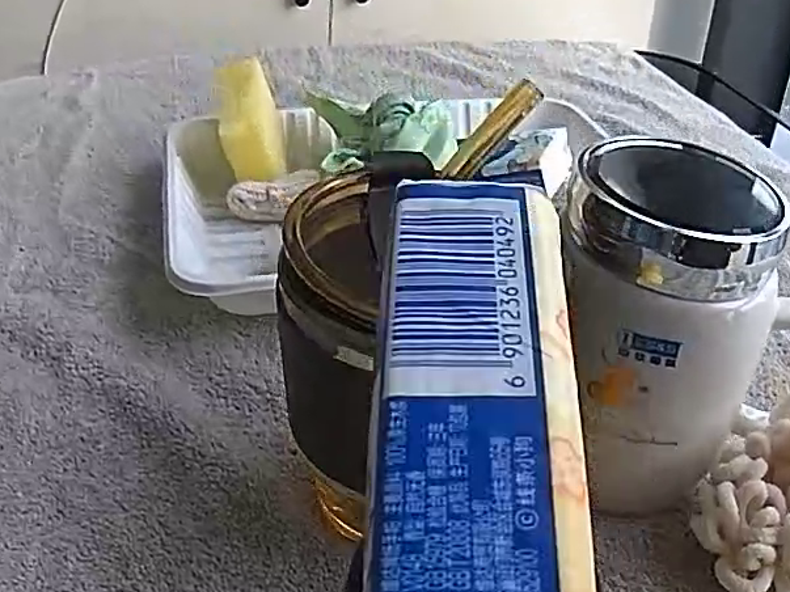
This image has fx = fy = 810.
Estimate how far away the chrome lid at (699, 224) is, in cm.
25.7
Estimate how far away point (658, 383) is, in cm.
25.4
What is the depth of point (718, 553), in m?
0.268
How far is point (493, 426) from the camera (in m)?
0.090
